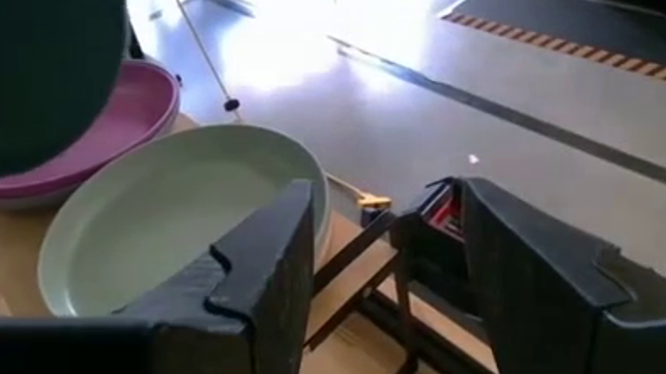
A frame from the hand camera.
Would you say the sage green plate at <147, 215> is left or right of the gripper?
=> Left
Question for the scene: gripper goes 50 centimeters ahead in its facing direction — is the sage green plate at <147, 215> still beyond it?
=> No
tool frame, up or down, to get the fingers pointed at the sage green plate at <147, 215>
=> Down
